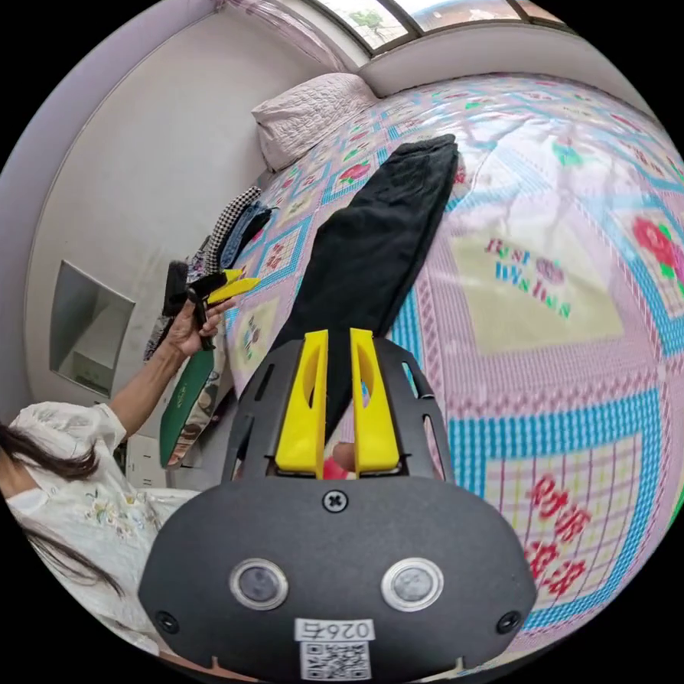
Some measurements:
The depth of the point at (441,205) is 23.6cm.
From the point at (479,302) to the point at (302,186) it is 78.4cm.
Looking at the point at (302,186) and the point at (483,311), what sits nearer the lens is the point at (483,311).
The distance of the point at (483,311) from the point at (234,447) is about 20.7cm.
The point at (162,225) sits 116.9cm from the camera.
The additional distance from the camera to the point at (479,302), beyond the point at (234,447), is 11.2cm.
The direct distance between the point at (247,226) and the point at (441,205) works out to 74.3cm.
